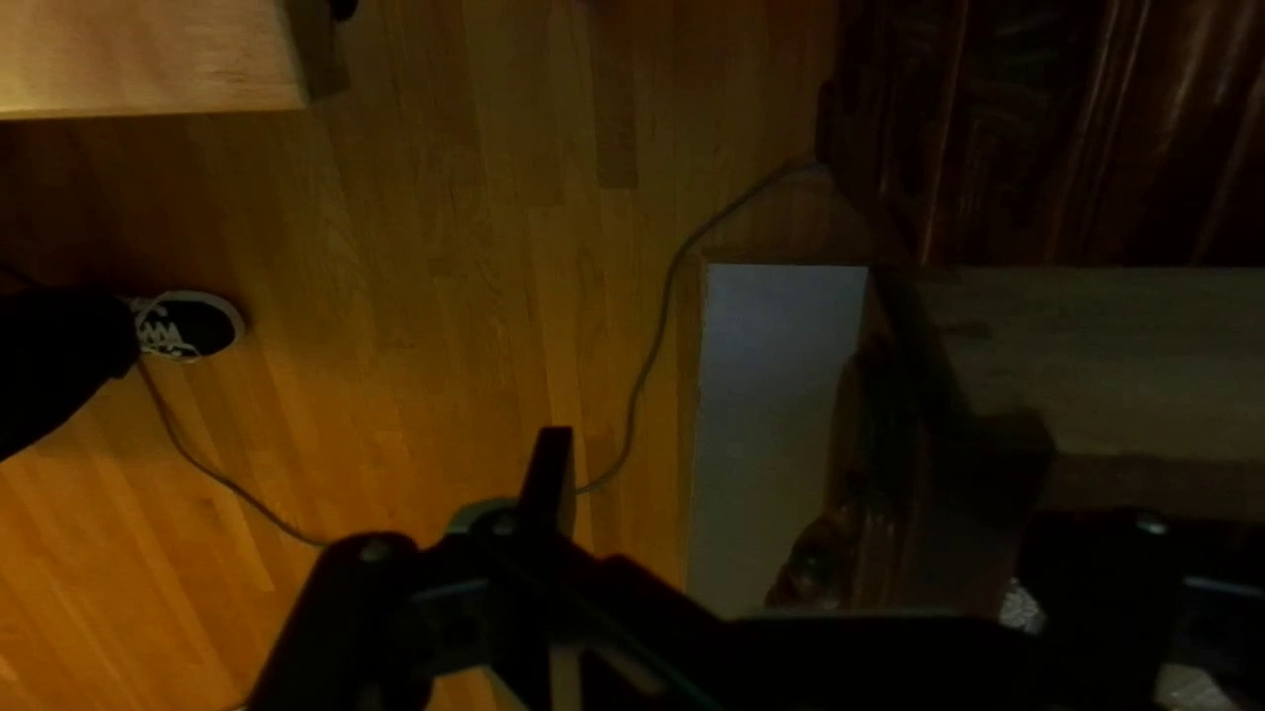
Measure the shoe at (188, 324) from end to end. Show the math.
Physical span ≈ 17.8 cm
Edge pixels: (136, 333), (240, 316)
Span in pixels = √((240 - 136)² + (333 - 316)²) = 105 px
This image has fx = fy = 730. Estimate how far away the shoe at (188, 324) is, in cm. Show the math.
Depth = focal length × physical span / span in pixels = 730 × 17.8 / 105 = 123.8 cm
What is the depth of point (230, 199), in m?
1.134
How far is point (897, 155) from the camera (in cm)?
52.7
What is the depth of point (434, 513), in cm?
145.7
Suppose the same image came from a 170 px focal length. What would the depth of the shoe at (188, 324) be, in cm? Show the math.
Depth = focal length × physical span / span in pixels = 170 × 17.8 / 105 = 28.8 cm
